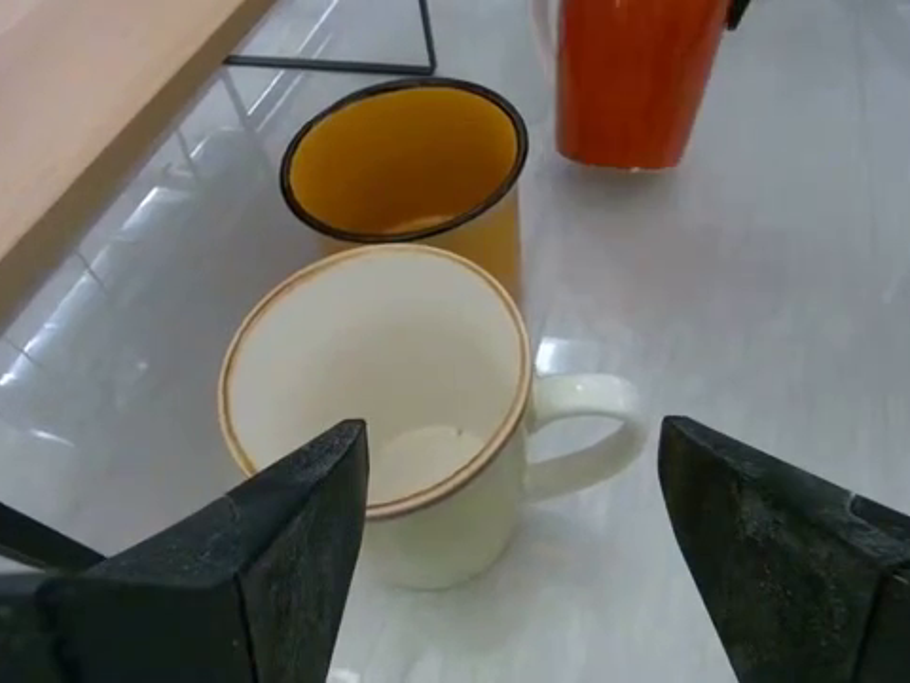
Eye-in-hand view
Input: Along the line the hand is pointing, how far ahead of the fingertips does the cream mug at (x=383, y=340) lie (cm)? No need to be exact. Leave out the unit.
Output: 8
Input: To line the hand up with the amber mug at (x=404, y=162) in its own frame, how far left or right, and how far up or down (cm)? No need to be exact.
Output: left 4 and up 4
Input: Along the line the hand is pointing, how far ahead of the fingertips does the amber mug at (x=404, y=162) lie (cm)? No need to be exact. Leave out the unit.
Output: 25
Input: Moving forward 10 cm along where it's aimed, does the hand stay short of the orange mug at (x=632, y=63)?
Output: yes
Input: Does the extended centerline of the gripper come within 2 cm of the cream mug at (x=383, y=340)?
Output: no
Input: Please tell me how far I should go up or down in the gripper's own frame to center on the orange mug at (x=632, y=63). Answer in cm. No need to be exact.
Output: up 8
